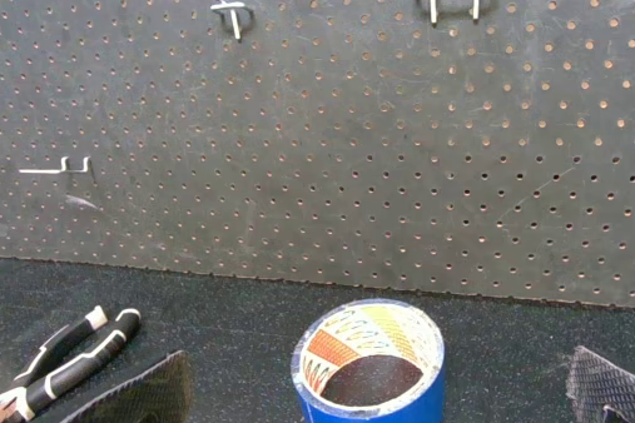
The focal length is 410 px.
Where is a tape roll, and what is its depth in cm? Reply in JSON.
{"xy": [372, 327], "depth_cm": 28.0}
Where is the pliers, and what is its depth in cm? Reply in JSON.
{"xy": [46, 379], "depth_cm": 28.5}
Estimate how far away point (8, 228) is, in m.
0.45
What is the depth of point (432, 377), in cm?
22.1
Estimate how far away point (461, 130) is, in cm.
30.0
